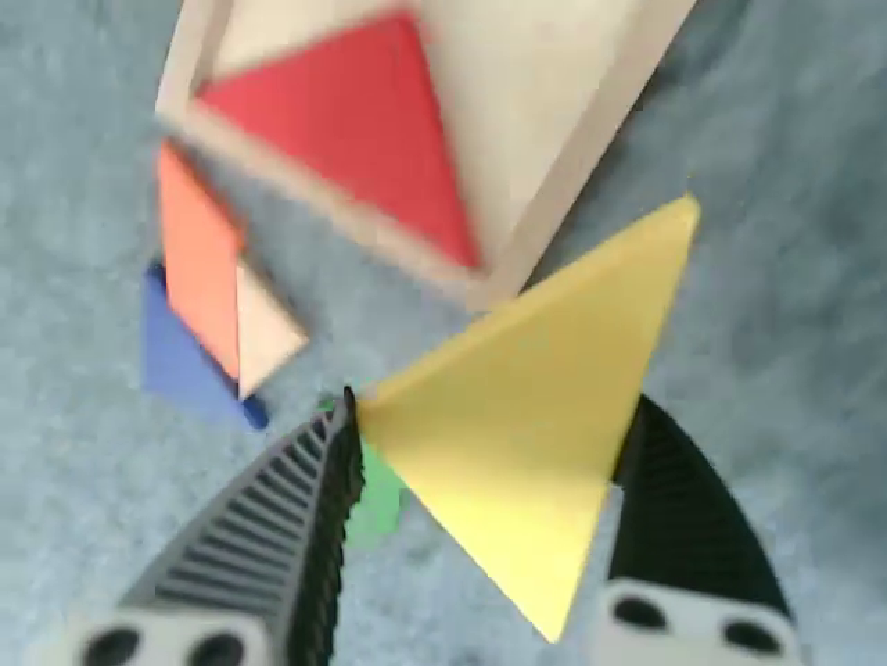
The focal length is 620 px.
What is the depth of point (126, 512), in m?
0.259
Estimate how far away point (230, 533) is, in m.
0.088
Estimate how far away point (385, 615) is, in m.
0.238
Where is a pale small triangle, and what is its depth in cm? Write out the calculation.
Pixel: (270, 326)
Edge pixels: (238, 327), (297, 325)
Size in the image = √((297 - 238)² + (327 - 325)²) = 59 px
True size ≈ 2.0 cm
Depth = focal length × true size / size in the image = 620 × 2.0 / 59 = 21.0 cm
